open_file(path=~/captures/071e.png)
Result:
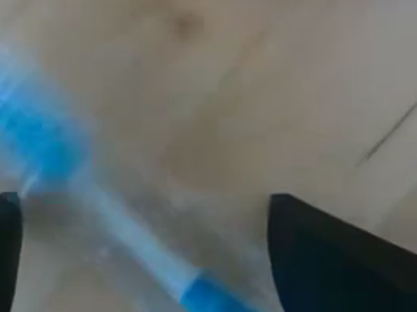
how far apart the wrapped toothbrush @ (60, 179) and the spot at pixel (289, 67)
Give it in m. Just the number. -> 0.044
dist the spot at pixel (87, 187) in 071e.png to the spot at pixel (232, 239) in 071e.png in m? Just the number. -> 0.027
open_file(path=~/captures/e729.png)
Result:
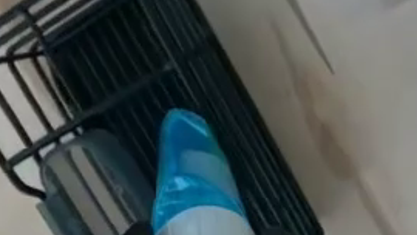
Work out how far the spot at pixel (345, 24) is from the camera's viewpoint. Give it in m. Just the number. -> 0.242
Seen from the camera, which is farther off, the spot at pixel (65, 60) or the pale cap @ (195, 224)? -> spot at pixel (65, 60)
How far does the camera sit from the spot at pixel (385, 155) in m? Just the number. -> 0.252
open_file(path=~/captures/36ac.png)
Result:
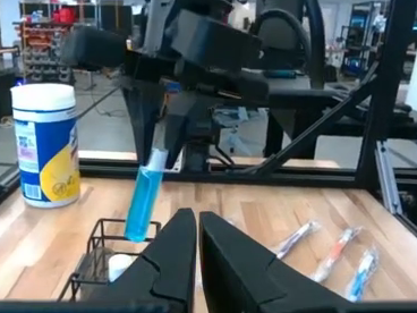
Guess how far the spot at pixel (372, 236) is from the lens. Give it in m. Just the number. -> 0.514
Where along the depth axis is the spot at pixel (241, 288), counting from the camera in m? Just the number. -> 0.067
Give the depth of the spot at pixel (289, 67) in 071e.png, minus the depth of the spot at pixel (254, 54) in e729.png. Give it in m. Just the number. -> -0.161
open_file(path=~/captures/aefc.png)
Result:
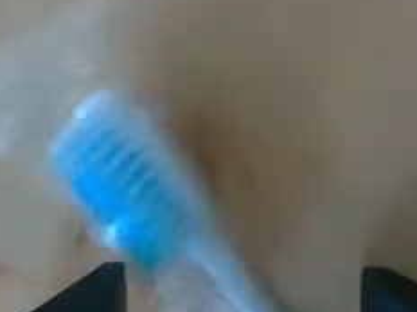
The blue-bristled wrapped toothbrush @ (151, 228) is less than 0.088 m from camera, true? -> No
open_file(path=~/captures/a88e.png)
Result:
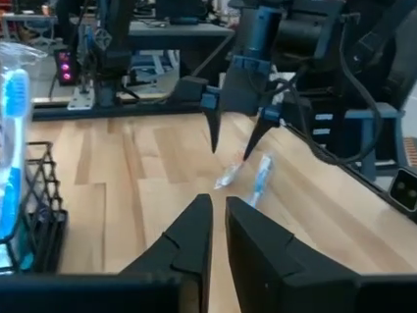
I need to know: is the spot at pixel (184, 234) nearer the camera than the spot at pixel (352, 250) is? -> Yes
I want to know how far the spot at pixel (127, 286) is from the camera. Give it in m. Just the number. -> 0.035
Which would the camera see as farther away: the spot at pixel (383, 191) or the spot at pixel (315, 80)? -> spot at pixel (315, 80)
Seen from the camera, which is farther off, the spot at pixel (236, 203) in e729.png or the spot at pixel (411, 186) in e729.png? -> spot at pixel (411, 186) in e729.png
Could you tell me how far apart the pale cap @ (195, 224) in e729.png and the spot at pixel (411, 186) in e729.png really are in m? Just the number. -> 0.189
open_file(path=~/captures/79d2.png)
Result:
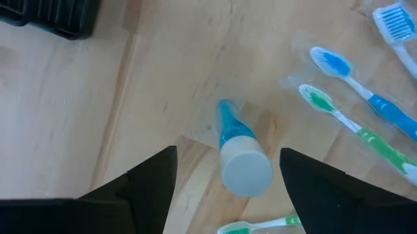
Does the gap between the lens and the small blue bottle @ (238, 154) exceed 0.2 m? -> No
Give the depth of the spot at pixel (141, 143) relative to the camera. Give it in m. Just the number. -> 0.185
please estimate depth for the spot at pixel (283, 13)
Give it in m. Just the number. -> 0.159
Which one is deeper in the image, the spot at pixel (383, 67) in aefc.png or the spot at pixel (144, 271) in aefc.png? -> spot at pixel (144, 271) in aefc.png
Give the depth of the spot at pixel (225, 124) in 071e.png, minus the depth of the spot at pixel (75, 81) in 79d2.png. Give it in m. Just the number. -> -0.081
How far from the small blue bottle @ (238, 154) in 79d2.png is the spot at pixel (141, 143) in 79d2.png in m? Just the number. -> 0.118
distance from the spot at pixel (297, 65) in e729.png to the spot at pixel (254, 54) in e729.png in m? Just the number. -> 0.021
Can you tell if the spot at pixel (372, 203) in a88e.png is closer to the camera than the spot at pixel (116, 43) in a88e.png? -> Yes
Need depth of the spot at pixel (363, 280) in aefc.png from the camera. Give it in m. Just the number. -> 0.106
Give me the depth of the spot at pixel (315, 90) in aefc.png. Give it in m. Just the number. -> 0.102
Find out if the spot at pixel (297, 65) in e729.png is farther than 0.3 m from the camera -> No
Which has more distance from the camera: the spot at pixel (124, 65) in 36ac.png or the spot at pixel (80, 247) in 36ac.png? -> spot at pixel (80, 247) in 36ac.png
